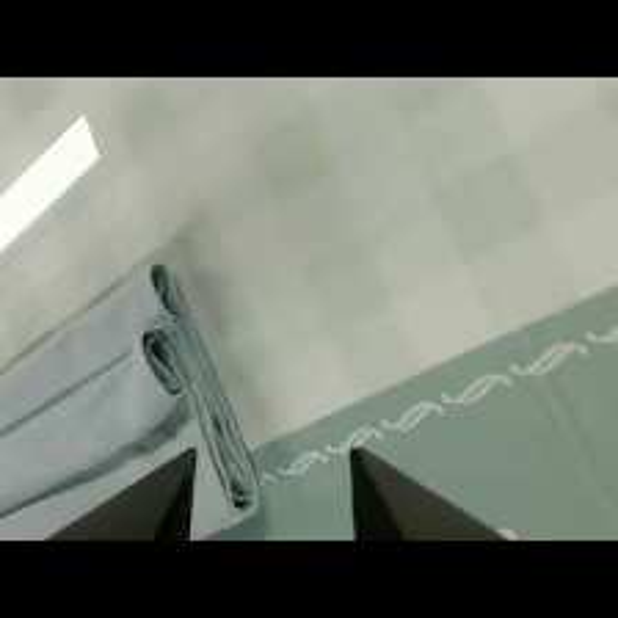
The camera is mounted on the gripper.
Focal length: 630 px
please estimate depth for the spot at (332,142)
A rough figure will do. 0.34 meters
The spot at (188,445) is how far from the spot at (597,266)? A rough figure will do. 0.25 meters
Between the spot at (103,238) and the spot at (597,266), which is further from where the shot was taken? the spot at (103,238)
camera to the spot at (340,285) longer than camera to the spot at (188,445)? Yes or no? no
